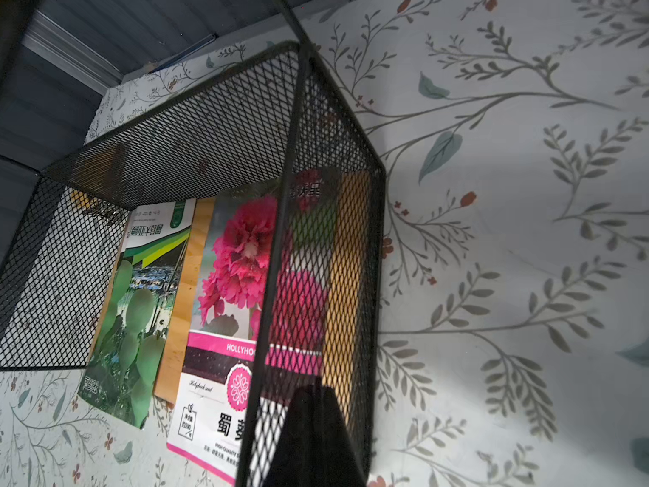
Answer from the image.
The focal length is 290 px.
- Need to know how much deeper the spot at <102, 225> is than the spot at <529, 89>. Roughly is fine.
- Around 20 cm.
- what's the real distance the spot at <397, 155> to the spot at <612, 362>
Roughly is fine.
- Around 13 cm.
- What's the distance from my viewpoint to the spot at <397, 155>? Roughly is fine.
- Around 18 cm.
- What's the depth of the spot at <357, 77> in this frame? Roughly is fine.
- Around 21 cm.
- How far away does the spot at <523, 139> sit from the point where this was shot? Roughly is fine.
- Around 15 cm.
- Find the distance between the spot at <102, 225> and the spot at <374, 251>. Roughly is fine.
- Around 37 cm.
